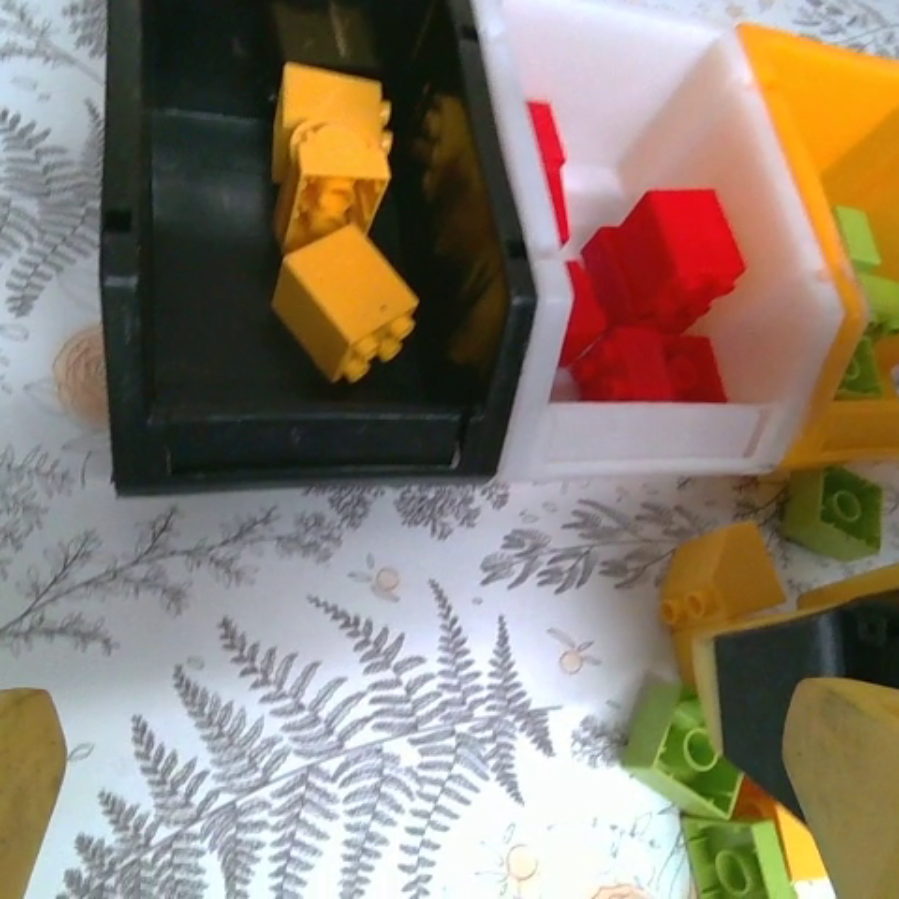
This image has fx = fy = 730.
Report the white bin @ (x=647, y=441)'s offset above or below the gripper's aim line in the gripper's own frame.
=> The gripper should go 38mm down.
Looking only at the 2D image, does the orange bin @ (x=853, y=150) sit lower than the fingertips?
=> No.
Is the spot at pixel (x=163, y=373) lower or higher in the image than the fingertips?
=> The spot at pixel (x=163, y=373) is higher in the image.
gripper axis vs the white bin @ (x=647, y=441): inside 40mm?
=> no
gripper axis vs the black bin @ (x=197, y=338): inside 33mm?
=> no
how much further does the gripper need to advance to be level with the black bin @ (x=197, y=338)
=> 183mm.
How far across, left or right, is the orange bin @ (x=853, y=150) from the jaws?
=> Roughly 220mm to the right.
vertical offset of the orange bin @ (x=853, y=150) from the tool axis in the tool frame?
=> The gripper should go 49mm up.
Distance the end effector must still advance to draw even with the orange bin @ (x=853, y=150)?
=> That'd be 323mm.
